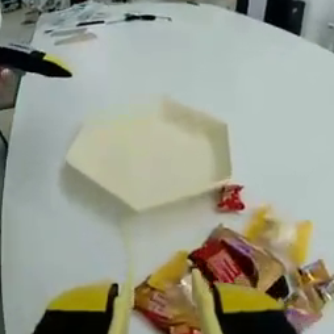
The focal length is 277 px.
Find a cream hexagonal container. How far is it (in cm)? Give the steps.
Pixel: (151, 155)
Edge pixels: (83, 174), (227, 133)
Size in the image = sqrt((227 - 83)**2 + (174 - 133)**2) = 150 px
Physical size ~ 20.0 cm
Distance = focal length * physical size / size in the image = 277 * 20.0 / 150 = 36.9 cm
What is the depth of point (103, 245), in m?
0.264
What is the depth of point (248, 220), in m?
0.294
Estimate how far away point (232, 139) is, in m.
0.413
